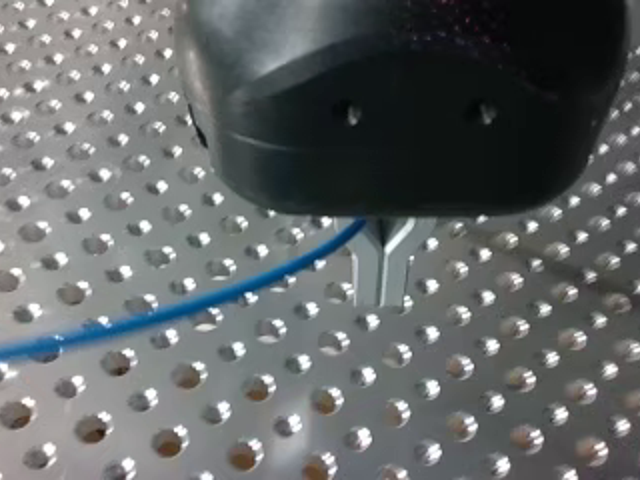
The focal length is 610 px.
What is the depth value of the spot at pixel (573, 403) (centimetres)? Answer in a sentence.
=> In camera coordinates, the spot at pixel (573, 403) has a depth of 18.8 cm.
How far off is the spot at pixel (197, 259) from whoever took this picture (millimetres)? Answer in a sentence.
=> The camera is separated from the spot at pixel (197, 259) by 202 mm.
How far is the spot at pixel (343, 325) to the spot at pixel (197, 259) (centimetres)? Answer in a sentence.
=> The distance separating the spot at pixel (343, 325) and the spot at pixel (197, 259) is roughly 5.3 cm.
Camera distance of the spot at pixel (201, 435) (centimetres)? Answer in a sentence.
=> The range from the camera to the spot at pixel (201, 435) is 16.4 cm.
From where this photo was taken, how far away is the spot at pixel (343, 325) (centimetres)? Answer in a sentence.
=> Looking through the camera, the spot at pixel (343, 325) is about 19.4 cm away.
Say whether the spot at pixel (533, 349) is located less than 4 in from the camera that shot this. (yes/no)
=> No
